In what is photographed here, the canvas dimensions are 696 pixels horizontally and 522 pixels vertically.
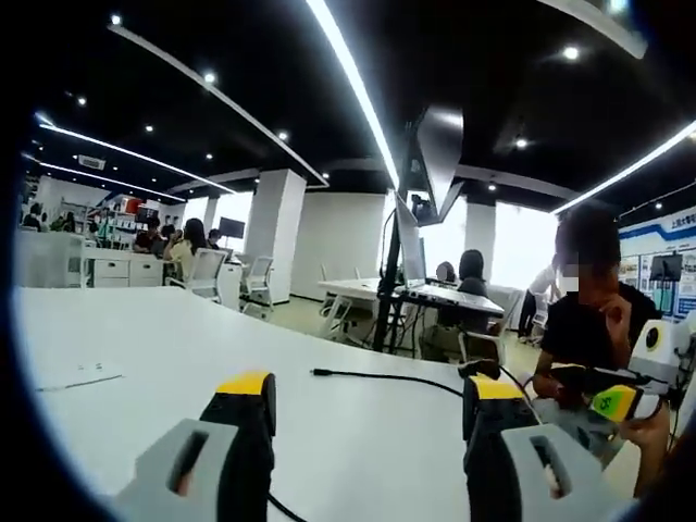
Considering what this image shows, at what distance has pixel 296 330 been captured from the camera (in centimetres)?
292.0

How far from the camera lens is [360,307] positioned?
2.624 metres

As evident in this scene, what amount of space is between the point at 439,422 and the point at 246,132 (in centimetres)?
420.7

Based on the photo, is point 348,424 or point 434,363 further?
point 434,363

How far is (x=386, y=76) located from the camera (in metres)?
1.798

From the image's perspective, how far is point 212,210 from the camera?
19.006ft

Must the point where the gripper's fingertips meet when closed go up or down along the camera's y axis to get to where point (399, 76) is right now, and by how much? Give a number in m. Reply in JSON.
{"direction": "up", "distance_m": 2.045}

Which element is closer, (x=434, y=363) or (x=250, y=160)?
(x=434, y=363)

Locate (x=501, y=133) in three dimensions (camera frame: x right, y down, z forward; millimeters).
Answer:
(1797, -1768, 2255)

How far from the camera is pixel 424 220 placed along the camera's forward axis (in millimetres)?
1452

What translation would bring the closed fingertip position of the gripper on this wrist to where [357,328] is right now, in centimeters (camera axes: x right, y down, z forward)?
(-9.8, 67.0, 247.7)

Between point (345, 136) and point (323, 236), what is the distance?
2.489 m

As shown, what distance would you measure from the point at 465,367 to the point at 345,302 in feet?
6.185

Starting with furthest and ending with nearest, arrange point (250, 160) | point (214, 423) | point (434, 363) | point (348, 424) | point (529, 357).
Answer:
point (250, 160), point (529, 357), point (434, 363), point (348, 424), point (214, 423)

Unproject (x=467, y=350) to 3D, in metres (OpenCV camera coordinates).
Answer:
(0.704, 0.583, 1.412)

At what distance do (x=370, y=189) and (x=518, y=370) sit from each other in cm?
446.7

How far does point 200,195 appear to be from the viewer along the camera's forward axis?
5516mm

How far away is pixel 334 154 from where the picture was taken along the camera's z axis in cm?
378.3

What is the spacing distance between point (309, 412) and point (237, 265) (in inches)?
114.55

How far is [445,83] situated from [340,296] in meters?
2.438

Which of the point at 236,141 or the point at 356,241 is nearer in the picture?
the point at 236,141

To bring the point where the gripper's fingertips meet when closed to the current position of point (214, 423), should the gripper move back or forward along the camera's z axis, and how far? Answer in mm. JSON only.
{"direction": "back", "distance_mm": 63}

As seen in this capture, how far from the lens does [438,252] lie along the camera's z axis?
4.469 m

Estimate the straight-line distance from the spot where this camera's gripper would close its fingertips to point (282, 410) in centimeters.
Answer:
20.3

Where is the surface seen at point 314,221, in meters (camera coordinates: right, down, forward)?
(-1.203, -1.076, 5.241)

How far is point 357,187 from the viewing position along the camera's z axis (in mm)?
5040

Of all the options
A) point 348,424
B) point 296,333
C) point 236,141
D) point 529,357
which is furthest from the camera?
point 236,141
